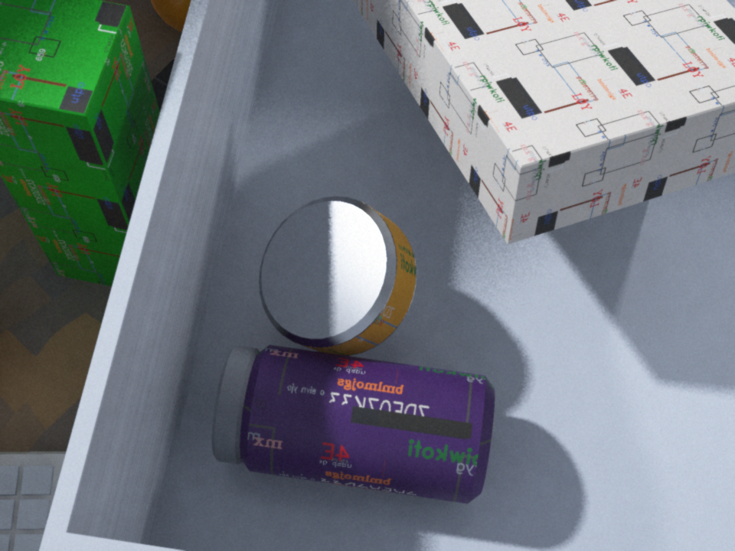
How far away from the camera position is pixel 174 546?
0.599m

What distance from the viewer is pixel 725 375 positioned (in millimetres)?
646

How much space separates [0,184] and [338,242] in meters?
0.252

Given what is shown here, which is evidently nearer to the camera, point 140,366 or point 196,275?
point 140,366

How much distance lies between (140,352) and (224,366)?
0.233 feet

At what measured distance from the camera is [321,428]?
0.561 meters

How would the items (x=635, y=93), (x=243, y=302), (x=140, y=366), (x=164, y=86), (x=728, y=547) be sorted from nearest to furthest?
(x=140, y=366) < (x=635, y=93) < (x=728, y=547) < (x=243, y=302) < (x=164, y=86)

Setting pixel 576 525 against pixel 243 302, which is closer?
pixel 576 525

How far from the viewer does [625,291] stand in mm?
669

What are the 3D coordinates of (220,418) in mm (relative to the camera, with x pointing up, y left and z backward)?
(-75, 77, -567)

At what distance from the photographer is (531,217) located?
55.4 centimetres

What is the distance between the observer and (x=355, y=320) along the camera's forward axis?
0.572 meters

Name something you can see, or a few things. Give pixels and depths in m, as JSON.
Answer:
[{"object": "box", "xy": [74, 127], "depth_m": 0.502}]

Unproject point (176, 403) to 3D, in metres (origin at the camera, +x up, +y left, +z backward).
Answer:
(-0.072, 0.107, -0.609)

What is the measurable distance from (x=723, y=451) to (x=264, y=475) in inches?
10.39

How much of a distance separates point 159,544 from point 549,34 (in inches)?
13.75

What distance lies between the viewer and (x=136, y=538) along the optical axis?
0.558 m

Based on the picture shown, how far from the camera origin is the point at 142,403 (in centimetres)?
53.2
